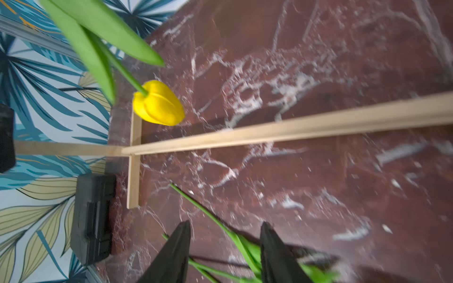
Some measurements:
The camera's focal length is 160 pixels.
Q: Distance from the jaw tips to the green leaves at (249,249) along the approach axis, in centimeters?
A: 6.8 cm
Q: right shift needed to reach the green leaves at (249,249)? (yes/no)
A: yes
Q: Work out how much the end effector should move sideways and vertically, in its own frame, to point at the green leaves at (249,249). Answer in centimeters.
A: right: 3.5 cm, then down: 13.1 cm
